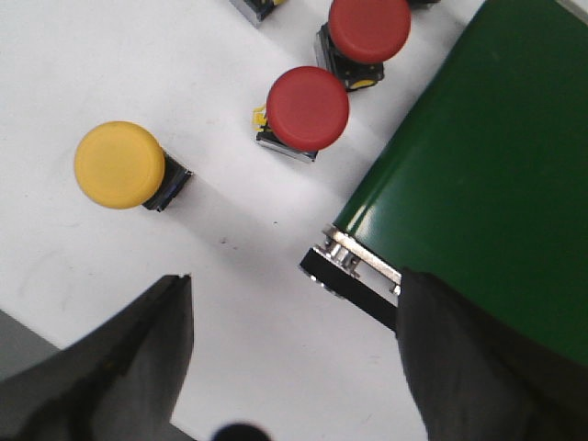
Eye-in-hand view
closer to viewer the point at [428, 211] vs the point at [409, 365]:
the point at [409, 365]
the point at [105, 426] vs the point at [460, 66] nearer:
the point at [105, 426]
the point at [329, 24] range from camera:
21.0 cm
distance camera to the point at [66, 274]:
26.8 cm
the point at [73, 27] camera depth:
27.0 cm
